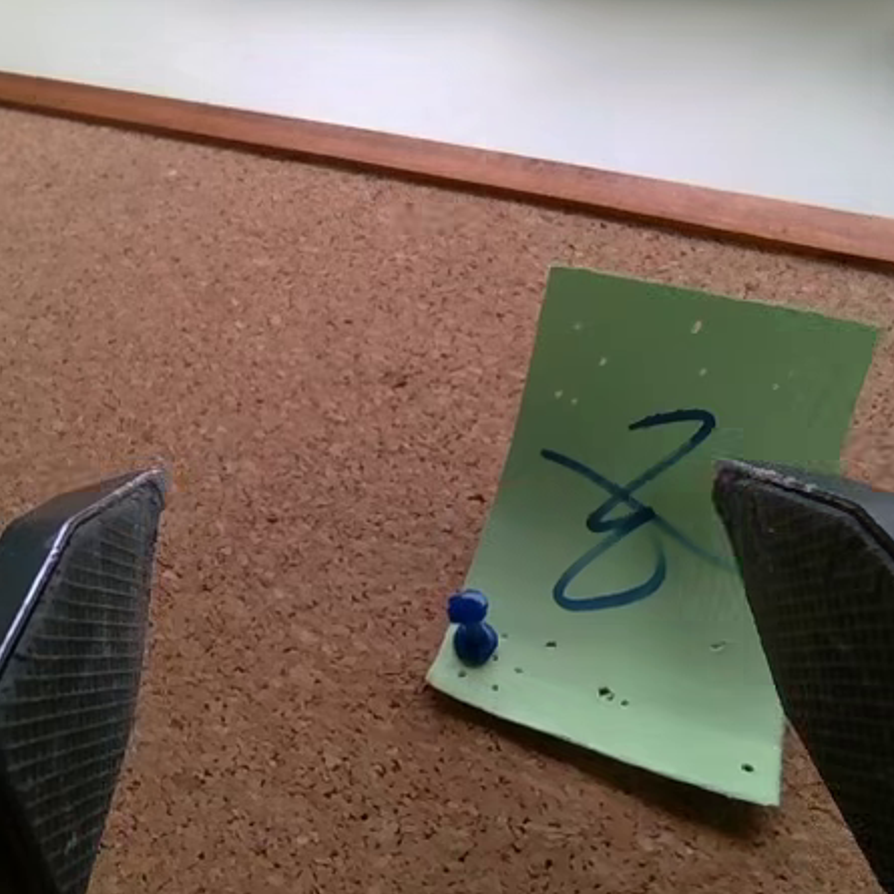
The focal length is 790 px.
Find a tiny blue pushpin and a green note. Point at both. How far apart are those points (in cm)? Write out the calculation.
Tiny blue pushpin: at (475, 639), depth: about 12.6 cm
Green note: at (631, 659), depth: about 12.6 cm
Offset in the image plane: about 2.5 cm
Depth offset = 12.6 - 12.6 = 0.0 cm
Straight-line distance = sqrt(offset in the image plane^2 + depth offset^2) = sqrt(2.5^2 + 0.0^2) = 2.5 cm
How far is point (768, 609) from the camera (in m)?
0.09
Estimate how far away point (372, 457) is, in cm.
15.9
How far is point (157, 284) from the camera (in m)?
0.20
